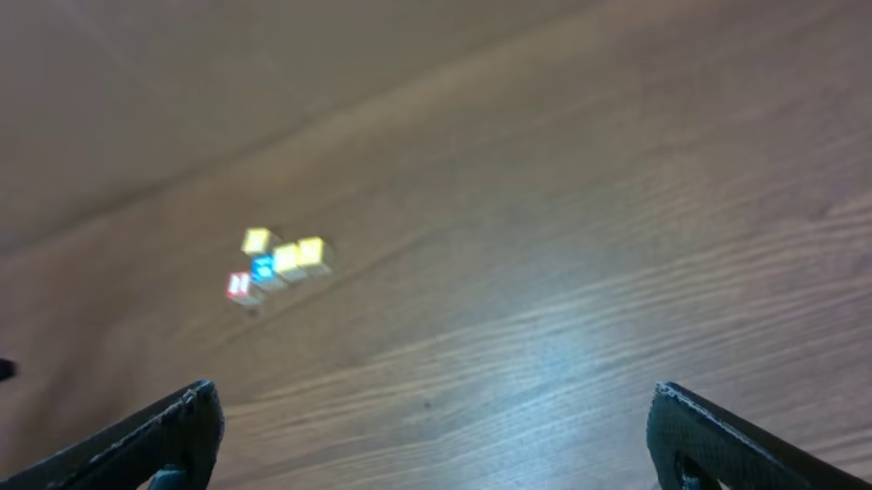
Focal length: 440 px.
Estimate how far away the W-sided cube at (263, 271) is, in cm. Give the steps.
True span ~ 4.4 cm
Opposite edges: (256, 256), (272, 289)
Span in the image = sqrt((272 - 256)**2 + (289 - 256)**2) = 37 px
Distance from the camera = focal length * true span / span in the image = 440 * 4.4 / 37 = 52.3 cm
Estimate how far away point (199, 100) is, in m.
0.581
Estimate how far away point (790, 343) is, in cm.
35.1
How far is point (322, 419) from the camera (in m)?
0.445
